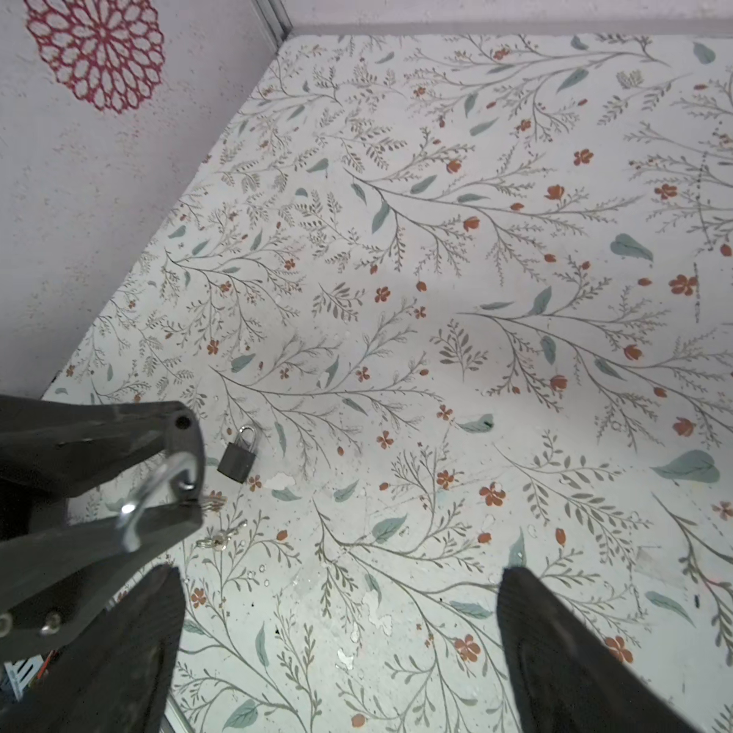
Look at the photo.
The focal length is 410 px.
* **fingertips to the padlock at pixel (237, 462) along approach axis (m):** 0.248
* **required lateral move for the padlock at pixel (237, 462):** left
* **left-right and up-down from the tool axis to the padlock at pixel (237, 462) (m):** left by 0.096; down by 0.174
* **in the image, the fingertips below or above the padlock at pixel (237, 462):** below
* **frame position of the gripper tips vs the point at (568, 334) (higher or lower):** lower
